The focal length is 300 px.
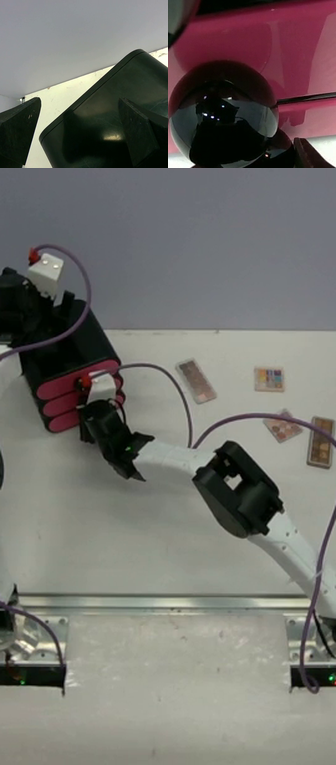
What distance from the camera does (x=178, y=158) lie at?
0.179m

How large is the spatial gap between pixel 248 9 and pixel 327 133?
0.308 ft

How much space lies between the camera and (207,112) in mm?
75

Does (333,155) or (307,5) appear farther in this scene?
(333,155)

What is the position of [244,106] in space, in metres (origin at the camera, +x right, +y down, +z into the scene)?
(-0.002, 0.006, 0.077)

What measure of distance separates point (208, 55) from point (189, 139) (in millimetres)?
23

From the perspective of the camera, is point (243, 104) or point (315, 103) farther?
point (315, 103)

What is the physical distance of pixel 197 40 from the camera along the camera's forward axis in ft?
0.247

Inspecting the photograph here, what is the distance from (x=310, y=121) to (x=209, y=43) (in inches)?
2.66

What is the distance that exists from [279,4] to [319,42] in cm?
1.7

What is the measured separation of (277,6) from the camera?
0.222 ft

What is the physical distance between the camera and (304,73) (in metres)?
0.092

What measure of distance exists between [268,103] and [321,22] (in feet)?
0.085

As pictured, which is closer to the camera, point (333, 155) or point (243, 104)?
point (243, 104)

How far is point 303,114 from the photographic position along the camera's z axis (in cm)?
12.0

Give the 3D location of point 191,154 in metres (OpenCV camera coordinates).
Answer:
(-0.017, 0.020, 0.082)

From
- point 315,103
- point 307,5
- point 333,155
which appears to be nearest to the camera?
point 307,5

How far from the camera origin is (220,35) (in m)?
0.074

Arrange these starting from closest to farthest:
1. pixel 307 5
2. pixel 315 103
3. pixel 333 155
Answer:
pixel 307 5
pixel 315 103
pixel 333 155

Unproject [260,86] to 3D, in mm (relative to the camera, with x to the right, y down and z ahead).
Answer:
(2, 1, 82)

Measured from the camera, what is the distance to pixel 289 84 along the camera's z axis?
97 mm

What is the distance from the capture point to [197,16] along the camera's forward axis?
0.070 metres
